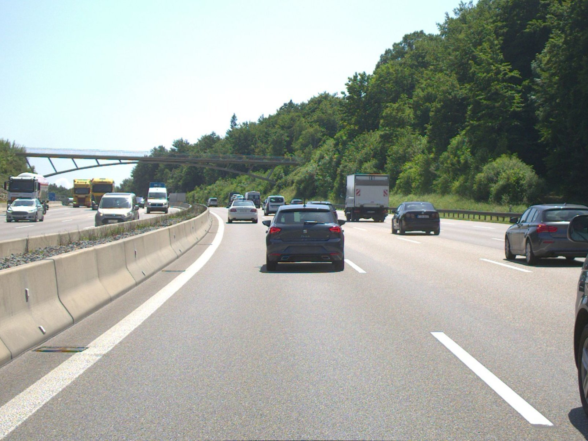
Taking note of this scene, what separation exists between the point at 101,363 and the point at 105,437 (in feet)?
12.3

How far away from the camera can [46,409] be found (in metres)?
9.27

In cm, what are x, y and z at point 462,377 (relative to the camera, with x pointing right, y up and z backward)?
(147, -136, -1098)

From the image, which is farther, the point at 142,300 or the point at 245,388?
the point at 142,300

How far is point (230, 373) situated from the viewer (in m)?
11.2

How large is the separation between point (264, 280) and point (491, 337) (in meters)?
10.2

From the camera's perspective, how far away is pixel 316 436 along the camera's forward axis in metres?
8.12

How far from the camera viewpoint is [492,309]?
1770 cm

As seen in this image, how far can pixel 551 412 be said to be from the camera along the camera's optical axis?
9215 millimetres

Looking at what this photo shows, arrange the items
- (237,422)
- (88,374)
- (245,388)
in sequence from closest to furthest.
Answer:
1. (237,422)
2. (245,388)
3. (88,374)

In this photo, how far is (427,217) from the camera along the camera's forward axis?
5269cm

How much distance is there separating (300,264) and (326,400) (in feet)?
52.7

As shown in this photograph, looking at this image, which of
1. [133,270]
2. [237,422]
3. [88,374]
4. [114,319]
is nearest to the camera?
[237,422]

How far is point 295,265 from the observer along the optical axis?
28651 mm

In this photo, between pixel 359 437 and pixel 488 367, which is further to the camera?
pixel 488 367

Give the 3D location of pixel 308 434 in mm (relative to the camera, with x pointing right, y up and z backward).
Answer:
(93, -1405, -8306)

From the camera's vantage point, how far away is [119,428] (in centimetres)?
860

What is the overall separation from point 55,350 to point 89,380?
2296 mm

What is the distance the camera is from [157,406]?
9437 millimetres

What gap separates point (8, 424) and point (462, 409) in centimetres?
325

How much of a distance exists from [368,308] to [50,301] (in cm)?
526

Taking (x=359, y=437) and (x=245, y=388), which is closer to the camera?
(x=359, y=437)

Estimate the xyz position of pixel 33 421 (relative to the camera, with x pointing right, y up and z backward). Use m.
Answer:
(-1.81, -1.39, -8.75)
